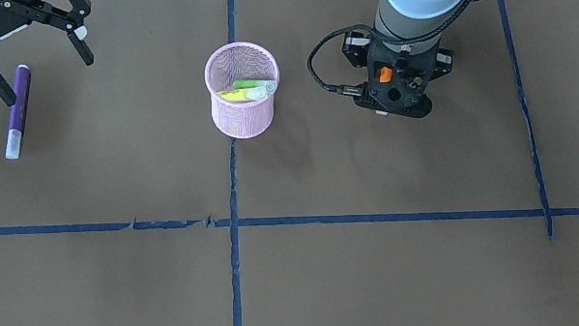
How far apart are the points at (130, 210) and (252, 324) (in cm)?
21.0
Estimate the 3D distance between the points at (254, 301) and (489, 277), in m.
0.289
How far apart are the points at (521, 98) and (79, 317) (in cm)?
64.5
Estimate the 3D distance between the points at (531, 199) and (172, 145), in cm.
47.2
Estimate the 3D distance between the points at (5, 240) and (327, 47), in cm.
49.0
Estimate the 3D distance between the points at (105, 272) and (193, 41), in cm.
33.8
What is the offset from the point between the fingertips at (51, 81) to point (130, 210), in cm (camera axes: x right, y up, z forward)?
4.2, -14.7, 16.5
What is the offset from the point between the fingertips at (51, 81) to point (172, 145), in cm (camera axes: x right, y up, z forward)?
9.0, -6.5, 20.2
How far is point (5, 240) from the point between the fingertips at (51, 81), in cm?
25.1
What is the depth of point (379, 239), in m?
0.838
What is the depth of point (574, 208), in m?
0.861
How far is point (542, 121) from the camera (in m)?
0.916
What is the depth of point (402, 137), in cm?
89.2
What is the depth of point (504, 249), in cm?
83.8
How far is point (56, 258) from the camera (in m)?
0.809
